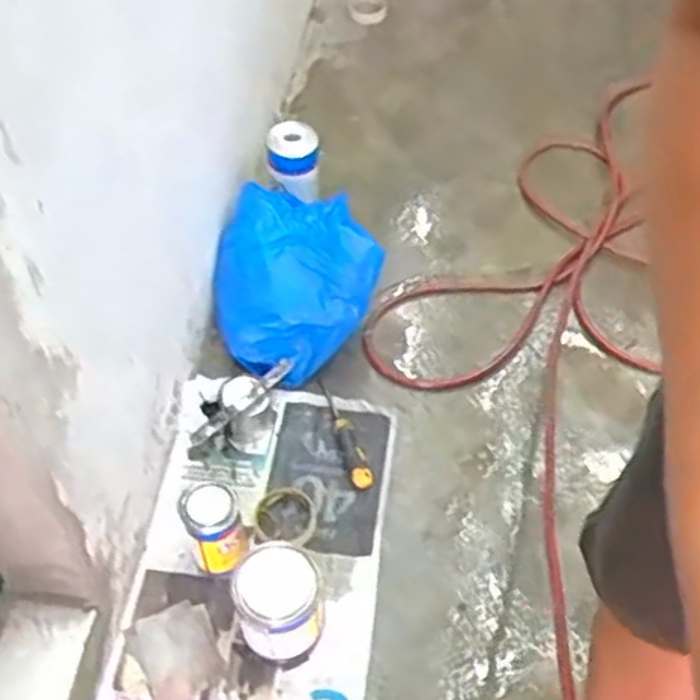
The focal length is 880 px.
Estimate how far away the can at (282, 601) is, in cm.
109.9
